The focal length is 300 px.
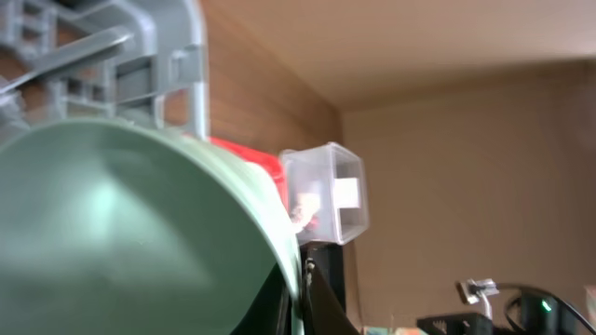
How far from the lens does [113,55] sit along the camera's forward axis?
0.176 metres

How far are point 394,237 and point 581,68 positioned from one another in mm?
732

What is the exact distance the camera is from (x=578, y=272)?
33.63 inches

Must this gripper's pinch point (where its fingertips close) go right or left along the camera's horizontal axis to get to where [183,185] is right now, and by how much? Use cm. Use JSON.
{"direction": "left", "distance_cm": 4.4}

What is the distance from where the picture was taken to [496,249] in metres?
0.926

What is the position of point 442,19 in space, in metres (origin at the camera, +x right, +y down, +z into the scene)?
(0.264, -0.273, 0.549)

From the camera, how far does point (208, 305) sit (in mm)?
125

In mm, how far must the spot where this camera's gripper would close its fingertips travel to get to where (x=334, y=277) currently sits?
718

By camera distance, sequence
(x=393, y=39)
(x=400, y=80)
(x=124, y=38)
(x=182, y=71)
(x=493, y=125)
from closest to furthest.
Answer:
(x=124, y=38)
(x=182, y=71)
(x=393, y=39)
(x=400, y=80)
(x=493, y=125)

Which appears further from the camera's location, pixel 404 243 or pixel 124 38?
pixel 404 243

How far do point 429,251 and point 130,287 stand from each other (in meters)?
1.038

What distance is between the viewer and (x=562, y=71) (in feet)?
2.846

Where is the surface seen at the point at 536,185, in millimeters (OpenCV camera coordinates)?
(707, 52, 889)

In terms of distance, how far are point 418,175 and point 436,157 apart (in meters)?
0.080

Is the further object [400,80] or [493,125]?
[493,125]

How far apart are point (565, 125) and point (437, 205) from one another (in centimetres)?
42.1

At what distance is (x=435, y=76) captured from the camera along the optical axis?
820 mm

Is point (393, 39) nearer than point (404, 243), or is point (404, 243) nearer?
point (393, 39)

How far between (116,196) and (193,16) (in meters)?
0.158

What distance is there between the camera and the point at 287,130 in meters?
0.620

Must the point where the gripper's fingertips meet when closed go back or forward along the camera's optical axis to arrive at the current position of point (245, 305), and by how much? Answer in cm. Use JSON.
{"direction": "forward", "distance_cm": 3.0}

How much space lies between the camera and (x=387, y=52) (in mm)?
656

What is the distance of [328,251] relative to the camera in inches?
30.50

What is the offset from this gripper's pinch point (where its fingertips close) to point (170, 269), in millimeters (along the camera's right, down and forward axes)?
(-52, 8, 28)

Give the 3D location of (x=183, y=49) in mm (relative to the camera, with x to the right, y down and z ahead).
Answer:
(-84, -86, 219)

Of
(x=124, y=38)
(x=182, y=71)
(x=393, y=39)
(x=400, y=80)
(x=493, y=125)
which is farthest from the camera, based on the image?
(x=493, y=125)

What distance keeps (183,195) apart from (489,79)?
102.9cm
